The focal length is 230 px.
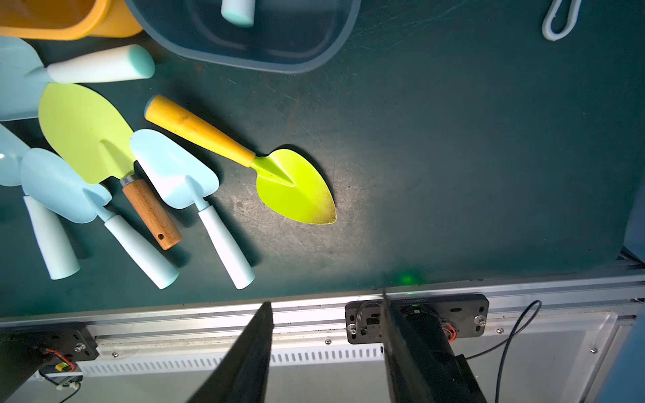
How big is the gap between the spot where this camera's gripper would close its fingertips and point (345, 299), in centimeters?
25.3

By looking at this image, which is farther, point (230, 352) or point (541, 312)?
point (541, 312)

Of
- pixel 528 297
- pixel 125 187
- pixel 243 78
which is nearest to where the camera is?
pixel 243 78

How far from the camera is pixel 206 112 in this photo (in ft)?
0.793

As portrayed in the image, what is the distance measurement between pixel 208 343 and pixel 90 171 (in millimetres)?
281

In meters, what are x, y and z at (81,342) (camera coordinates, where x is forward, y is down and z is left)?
(0.350, 0.220, 0.372)

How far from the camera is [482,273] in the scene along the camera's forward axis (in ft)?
1.023

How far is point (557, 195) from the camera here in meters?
0.271

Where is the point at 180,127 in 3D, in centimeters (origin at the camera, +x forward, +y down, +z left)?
(21.5, -5.6, 13.5)

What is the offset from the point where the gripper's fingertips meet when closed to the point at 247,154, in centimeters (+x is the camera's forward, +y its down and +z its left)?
(14.9, -8.7, 8.5)

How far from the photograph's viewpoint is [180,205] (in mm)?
272

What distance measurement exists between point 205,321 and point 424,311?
32.4cm

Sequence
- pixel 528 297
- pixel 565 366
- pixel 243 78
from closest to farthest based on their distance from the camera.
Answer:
1. pixel 243 78
2. pixel 528 297
3. pixel 565 366

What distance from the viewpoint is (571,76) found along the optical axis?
22.6cm

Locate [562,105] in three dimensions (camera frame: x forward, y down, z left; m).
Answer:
(0.235, -0.082, -0.250)

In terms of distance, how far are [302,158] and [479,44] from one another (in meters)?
0.201

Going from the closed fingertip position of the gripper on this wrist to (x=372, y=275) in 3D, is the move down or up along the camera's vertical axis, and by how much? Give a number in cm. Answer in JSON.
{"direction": "down", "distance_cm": 5.9}

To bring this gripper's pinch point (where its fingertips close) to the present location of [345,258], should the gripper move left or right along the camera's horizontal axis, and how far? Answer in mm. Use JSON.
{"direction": "right", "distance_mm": 27}

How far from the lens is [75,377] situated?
1.301 feet

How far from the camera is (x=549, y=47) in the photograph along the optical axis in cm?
21.7

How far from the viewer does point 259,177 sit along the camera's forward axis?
262mm

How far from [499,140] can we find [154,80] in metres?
0.371

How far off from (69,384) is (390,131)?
25.93 inches

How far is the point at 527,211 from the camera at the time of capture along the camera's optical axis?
278 millimetres

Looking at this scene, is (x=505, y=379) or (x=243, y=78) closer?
(x=243, y=78)

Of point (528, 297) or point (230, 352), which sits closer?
point (230, 352)

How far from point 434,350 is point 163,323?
15.35 inches
